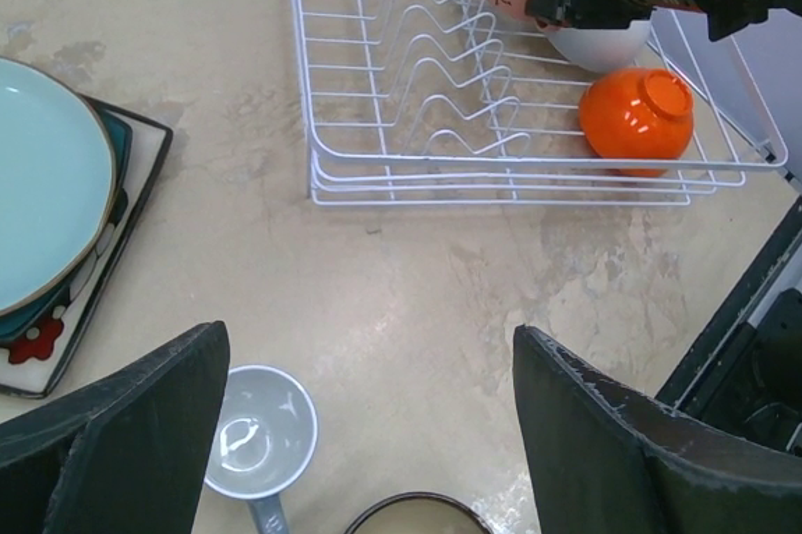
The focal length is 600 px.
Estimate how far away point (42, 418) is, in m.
0.088
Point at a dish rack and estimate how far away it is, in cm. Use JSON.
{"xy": [441, 89], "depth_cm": 57.3}
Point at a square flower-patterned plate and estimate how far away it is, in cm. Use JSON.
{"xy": [18, 368], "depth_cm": 36.0}
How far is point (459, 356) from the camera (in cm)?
46.5
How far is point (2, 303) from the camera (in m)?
0.348
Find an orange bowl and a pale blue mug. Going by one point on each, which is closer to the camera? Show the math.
Orange bowl: pixel (639, 103), depth ≈ 53.0 cm
Pale blue mug: pixel (265, 435), depth ≈ 35.3 cm
Comparison: 35.3 < 53.0
Closer to the camera: pale blue mug
